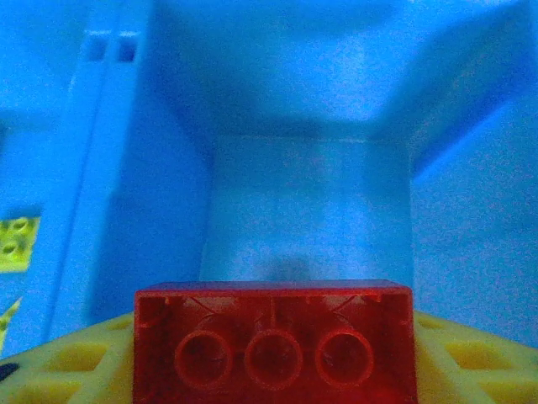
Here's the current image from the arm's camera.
### Which way is the small lime green plastic brick at (19, 231) from the fingertips, left or right, and how far? [millimeters] Answer in JSON. Count right as positive.
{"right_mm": -156}

### Compute the distance along the gripper's forward axis from the finger tips to the small lime green plastic brick at (19, 231). [millimeters] Answer in JSON.
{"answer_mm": 103}

